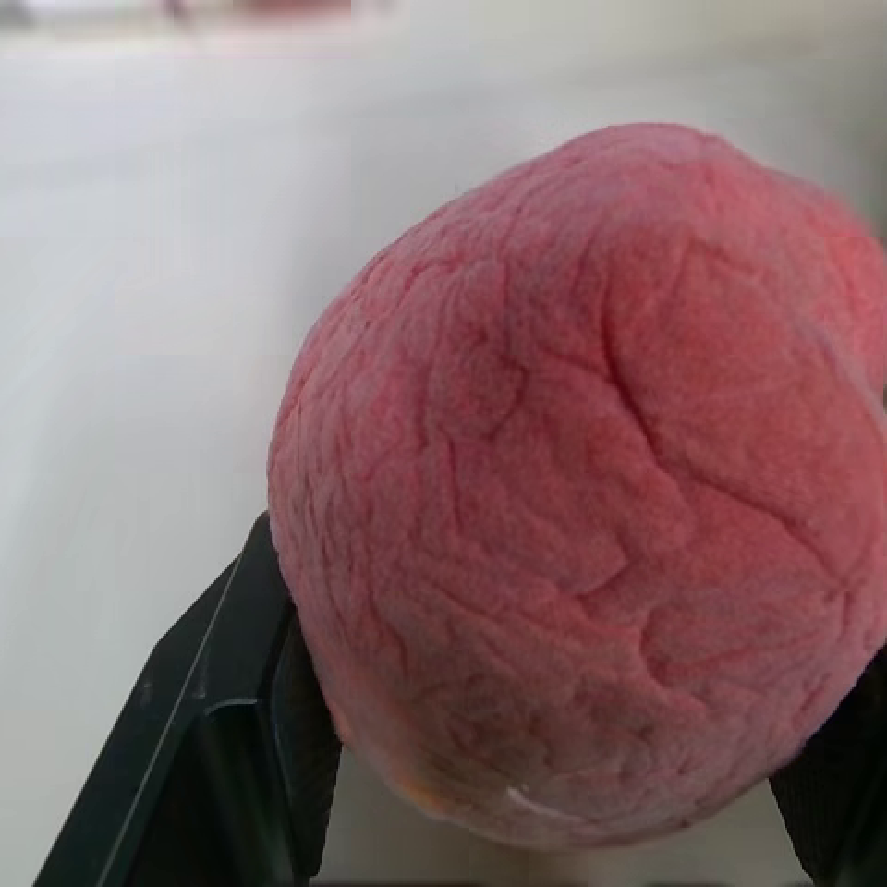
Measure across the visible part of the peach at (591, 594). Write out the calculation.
Physical span ≈ 6.3 cm
Edges: (575, 139), (601, 845)
Span in pixels = √((601 − 575)² + (845 − 139)²) = 706 px
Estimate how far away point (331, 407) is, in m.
0.063
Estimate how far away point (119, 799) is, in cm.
5.6
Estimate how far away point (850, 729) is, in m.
0.067
